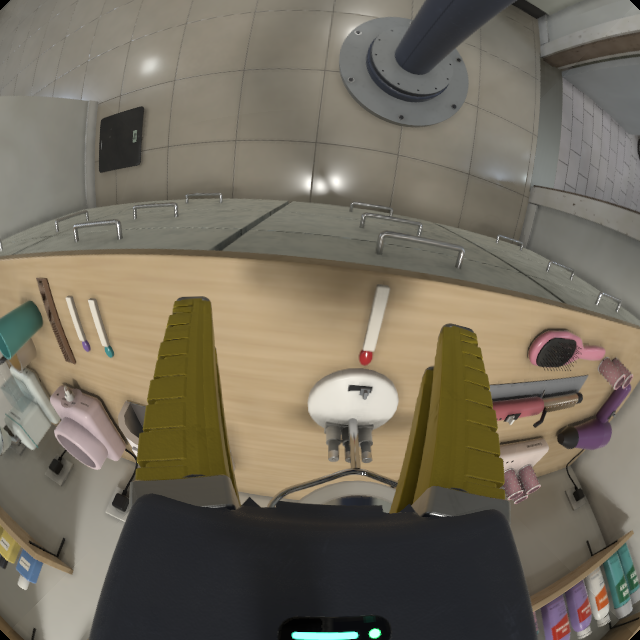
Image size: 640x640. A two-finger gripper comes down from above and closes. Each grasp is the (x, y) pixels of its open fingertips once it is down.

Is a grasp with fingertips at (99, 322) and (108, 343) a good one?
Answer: No

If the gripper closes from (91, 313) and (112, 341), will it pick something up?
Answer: No

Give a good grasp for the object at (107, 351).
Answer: [[91, 325], [113, 329]]

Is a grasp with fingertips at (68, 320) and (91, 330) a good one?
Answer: Yes

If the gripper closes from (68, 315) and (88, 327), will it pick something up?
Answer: Yes

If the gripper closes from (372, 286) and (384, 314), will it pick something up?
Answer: No

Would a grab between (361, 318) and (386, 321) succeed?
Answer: Yes

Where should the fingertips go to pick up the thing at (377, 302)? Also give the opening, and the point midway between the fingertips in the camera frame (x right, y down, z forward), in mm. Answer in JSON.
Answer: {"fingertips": [[350, 323], [392, 332]], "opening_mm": 49, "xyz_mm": [58, 9, 292]}

